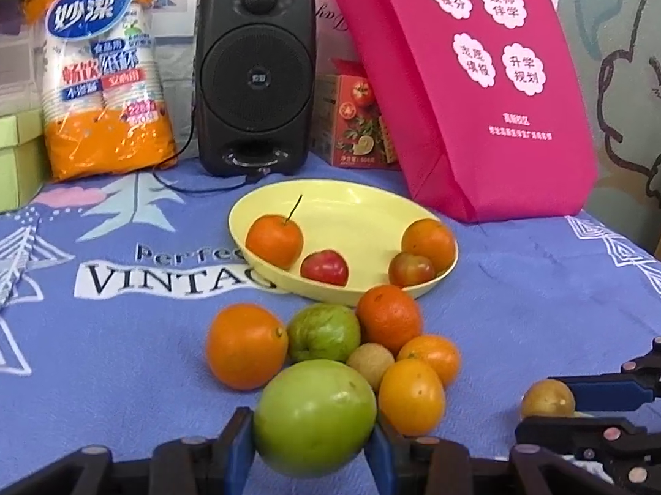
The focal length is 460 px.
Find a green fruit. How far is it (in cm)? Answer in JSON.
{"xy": [318, 409], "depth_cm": 12.7}
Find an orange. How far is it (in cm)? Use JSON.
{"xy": [247, 345], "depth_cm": 21.3}
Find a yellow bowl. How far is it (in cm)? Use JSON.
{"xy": [359, 221], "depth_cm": 41.0}
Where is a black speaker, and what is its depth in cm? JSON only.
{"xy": [256, 27], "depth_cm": 40.0}
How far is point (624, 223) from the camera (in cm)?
94.2
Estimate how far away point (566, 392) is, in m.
0.185
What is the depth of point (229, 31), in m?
0.397
